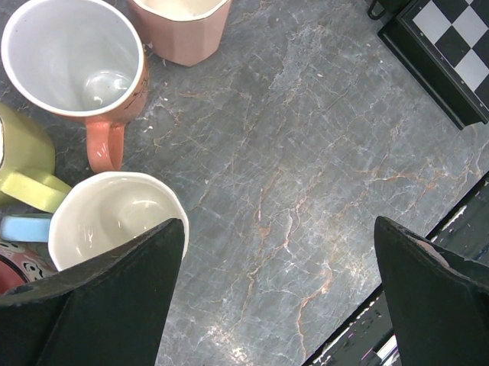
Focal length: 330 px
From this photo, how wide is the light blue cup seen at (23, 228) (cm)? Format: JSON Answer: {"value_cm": 1.7}
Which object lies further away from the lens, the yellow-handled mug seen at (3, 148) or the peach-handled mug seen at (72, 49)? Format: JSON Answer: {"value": "peach-handled mug"}
